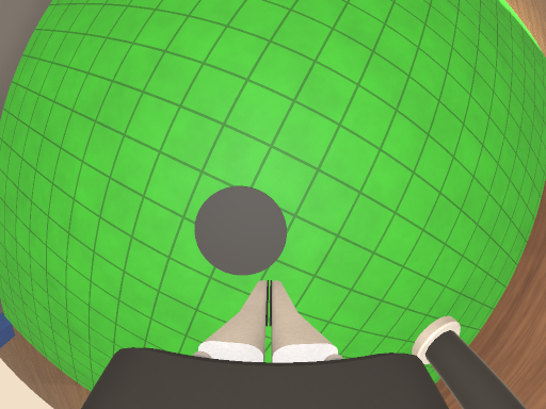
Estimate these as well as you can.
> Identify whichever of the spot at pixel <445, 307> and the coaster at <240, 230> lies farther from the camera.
The spot at pixel <445, 307>.
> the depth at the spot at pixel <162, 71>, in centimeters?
The spot at pixel <162, 71> sits about 19.1 cm away.
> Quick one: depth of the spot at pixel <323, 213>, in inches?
About 8.8 in from the camera.
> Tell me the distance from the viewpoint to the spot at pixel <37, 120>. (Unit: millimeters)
About 187 mm.
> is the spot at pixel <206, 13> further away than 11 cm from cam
Yes
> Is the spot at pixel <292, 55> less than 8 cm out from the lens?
No
